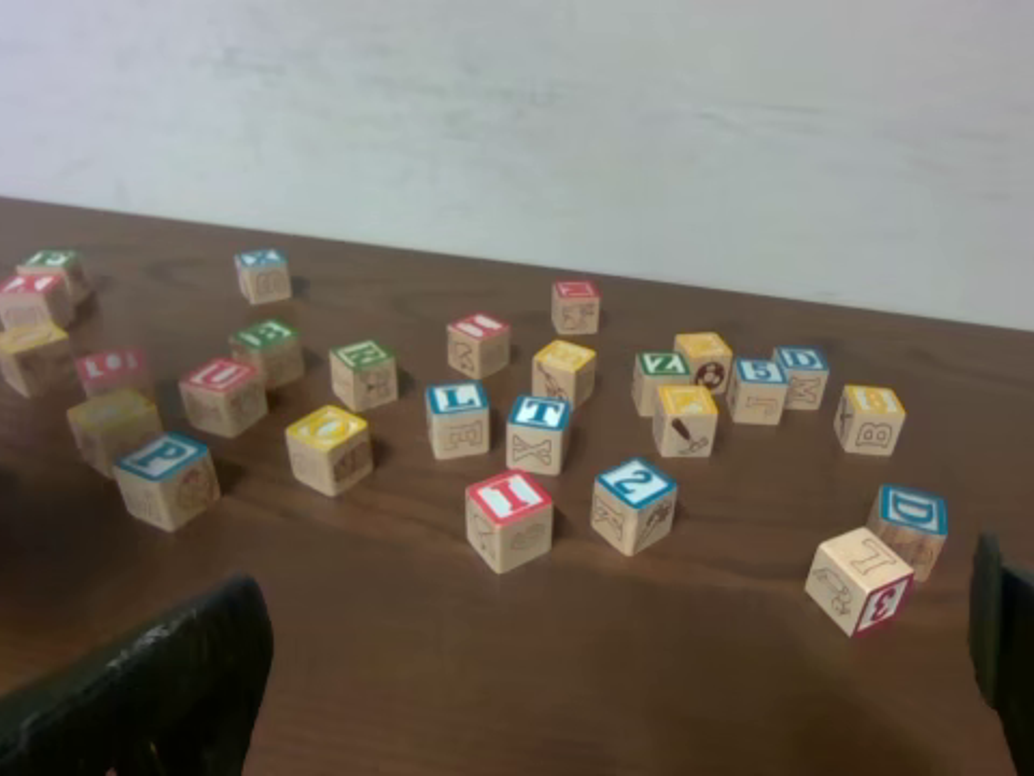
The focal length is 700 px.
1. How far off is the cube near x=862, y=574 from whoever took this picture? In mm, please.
297 mm
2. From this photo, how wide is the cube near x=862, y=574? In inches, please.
1.8 in
